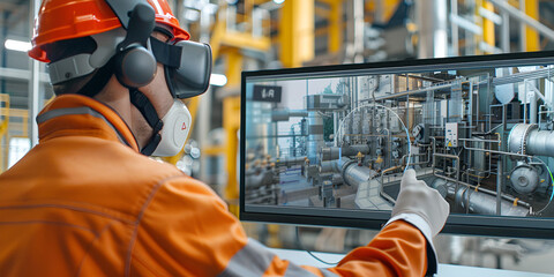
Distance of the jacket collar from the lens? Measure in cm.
78.8 centimetres
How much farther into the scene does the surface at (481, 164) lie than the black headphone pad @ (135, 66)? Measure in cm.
21.7 centimetres
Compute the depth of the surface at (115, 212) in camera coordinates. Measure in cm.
66.0 centimetres
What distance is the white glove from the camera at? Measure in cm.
92.0 centimetres
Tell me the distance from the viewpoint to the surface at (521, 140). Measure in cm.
99.7 centimetres
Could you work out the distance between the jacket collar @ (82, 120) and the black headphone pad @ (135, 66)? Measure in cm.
12.9 centimetres
